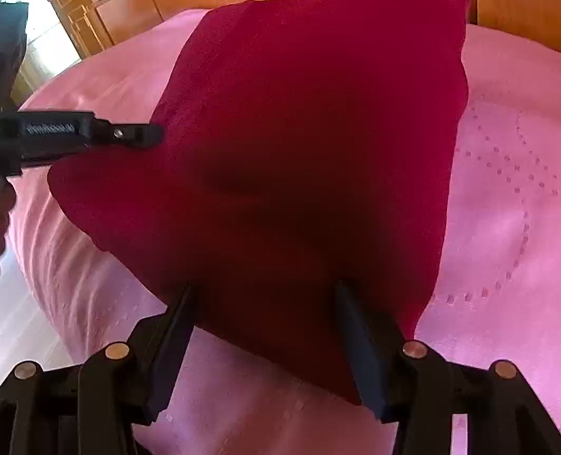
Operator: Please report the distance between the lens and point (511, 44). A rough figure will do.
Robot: 29 cm
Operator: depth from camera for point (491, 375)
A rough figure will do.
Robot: 7 cm
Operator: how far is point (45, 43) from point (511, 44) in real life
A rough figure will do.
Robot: 342 cm
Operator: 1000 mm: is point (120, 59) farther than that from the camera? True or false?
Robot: false
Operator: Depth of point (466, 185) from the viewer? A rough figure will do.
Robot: 19 cm
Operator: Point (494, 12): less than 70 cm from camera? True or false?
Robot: true
